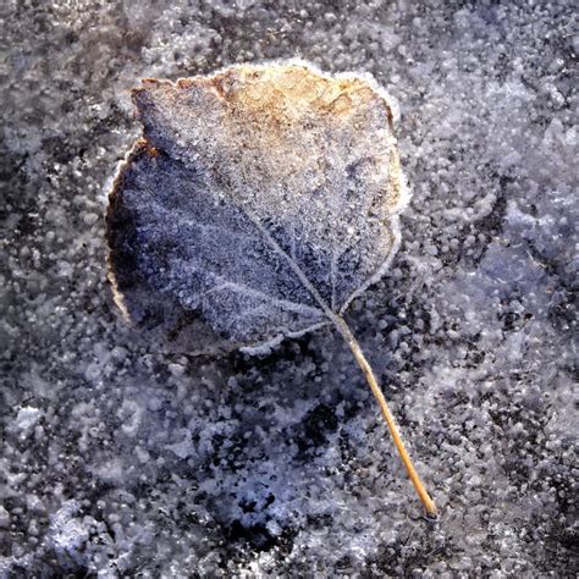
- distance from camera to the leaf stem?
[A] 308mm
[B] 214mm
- [B]
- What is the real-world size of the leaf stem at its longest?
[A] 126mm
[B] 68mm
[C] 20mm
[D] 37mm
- [D]
